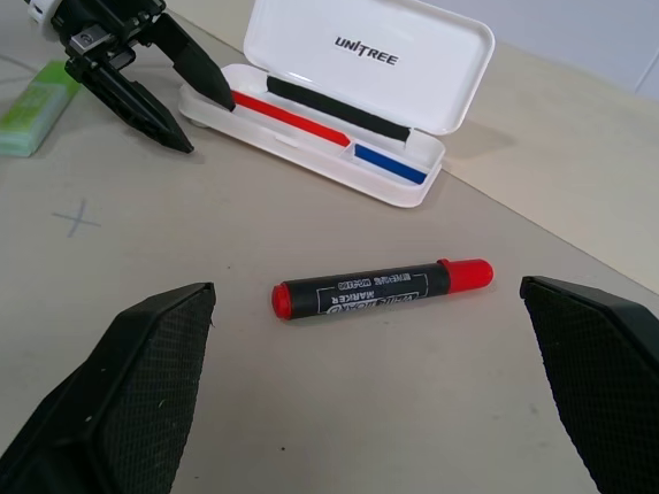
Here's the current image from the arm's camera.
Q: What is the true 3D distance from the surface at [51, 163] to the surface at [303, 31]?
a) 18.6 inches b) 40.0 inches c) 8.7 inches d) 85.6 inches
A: c
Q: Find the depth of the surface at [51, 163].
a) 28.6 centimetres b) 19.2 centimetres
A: a
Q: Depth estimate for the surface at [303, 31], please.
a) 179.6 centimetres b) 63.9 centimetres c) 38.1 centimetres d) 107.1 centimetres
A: c
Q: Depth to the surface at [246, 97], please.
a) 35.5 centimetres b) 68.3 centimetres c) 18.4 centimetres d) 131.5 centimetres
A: a
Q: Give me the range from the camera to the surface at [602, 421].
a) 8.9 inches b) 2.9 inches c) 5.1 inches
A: b
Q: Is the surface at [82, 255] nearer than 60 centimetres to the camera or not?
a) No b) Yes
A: b
